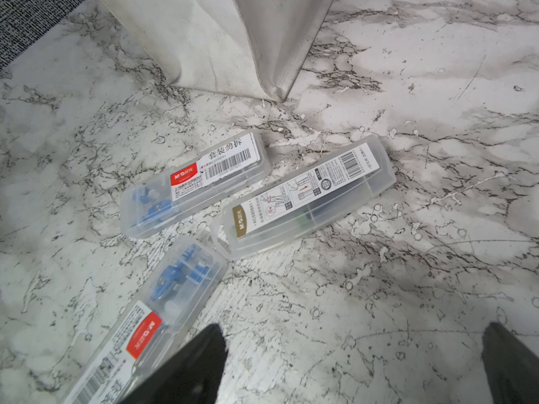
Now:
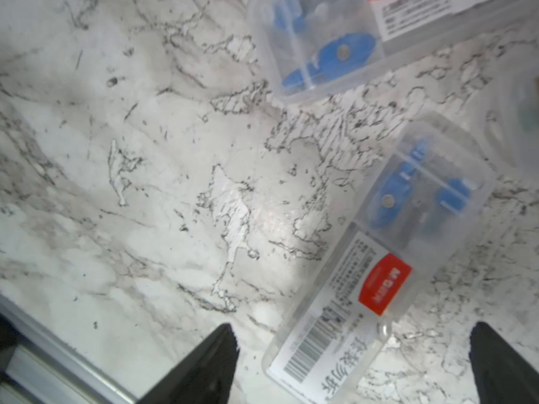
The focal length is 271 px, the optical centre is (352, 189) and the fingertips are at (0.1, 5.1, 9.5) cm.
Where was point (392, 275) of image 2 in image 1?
[149, 326]
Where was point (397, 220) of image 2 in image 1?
[162, 290]
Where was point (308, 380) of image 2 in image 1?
out of view
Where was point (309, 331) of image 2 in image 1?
[88, 380]
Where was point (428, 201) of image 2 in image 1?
[182, 278]
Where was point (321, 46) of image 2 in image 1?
[149, 207]
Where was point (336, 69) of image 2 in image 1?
[151, 216]
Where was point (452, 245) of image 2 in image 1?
[191, 304]
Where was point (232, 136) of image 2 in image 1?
[104, 259]
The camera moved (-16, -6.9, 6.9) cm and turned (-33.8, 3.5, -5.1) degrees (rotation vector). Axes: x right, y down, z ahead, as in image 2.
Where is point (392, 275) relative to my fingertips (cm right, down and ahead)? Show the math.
In image 1: (149, 326)
Lens distortion: small
With the camera's turn undone = (149, 326) rotated by (33.8, -3.5, 5.1) degrees = (138, 140)
Parallax in x = 138 - 392 = -254 px
Pixels from centre = 138 - 352 = -214 px
Depth = (focal length * move right - pixels from centre * move ahead) / parallax = (271 * (-16) - (-214) * 6.9) / (-254) = (-4336 - (-1476.6)) / (-254) = -2859.4 / (-254) = 11.3 cm
Right of the camera ~ 1.7 cm
Down from the camera ~ 3.3 cm
From the fingertips = (right, down, depth) - fingertips = (1.7, 3.3, 11.3) - (0.1, 5.1, 9.5) = (1.6, -1.8, 1.8) cm
Between the fingers? no
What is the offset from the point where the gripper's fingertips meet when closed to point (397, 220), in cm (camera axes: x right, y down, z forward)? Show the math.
In image 1: (162, 290)
Lens distortion: small
With the camera's turn undone = (162, 290) rotated by (33.8, -3.5, 5.1) degrees = (139, 107)
Parallax in x = 139 - 397 = -258 px
Pixels from centre = 139 - 352 = -213 px
Depth = (focal length * move right - pixels from centre * move ahead) / parallax = (271 * (-16) - (-213) * 6.9) / (-258) = (-4336 - (-1469.7)) / (-258) = -2866.3 / (-258) = 11.1 cm
Right of the camera = (x - centre x) * depth / focal length = (397 - 352) * 11.1 / 271 = 1.8 cm
Down from the camera = (y - centre y) * depth / focal length = (220 - 189) * 11.1 / 271 = 1.3 cm
From the fingertips = (right, down, depth) - fingertips = (1.8, 1.3, 11.1) - (0.1, 5.1, 9.5) = (1.7, -3.8, 1.6) cm
Between the fingers? no
